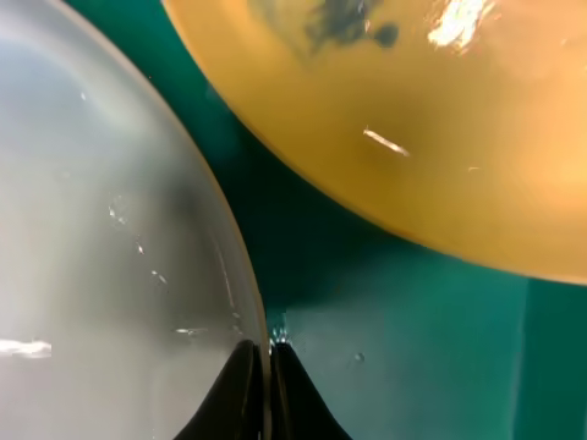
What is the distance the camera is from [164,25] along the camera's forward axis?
0.332 feet

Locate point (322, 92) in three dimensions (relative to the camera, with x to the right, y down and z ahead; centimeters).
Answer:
(0.7, -3.3, 10.2)

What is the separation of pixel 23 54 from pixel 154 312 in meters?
0.082

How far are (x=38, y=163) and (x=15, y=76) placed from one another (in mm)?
25

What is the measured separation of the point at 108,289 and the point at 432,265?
94 mm

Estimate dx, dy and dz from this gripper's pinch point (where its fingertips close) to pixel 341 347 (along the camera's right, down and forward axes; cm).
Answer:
(2.2, 0.4, 2.6)

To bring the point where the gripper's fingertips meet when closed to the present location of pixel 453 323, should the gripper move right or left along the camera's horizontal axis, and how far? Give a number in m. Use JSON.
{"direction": "right", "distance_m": 0.054}

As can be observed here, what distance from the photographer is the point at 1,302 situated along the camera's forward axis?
117 millimetres

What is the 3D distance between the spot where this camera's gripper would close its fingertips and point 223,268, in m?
0.029

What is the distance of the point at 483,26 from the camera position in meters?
0.099

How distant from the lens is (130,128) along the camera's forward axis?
10.7cm

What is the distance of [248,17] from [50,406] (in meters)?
0.131

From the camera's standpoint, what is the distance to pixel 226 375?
7.3 cm

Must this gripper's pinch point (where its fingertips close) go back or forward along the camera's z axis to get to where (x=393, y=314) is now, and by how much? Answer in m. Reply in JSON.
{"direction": "forward", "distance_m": 0.024}

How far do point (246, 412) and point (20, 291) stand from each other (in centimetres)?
9.3

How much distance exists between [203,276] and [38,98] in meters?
0.070

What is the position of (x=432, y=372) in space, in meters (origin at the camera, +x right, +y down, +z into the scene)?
(0.041, 0.046, 0.123)

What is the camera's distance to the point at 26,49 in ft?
0.345

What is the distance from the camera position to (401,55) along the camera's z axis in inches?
3.96

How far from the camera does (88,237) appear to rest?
11.2 centimetres

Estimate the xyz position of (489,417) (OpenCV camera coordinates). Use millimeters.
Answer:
(60, 60, 125)

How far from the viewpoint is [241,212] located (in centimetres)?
11.1
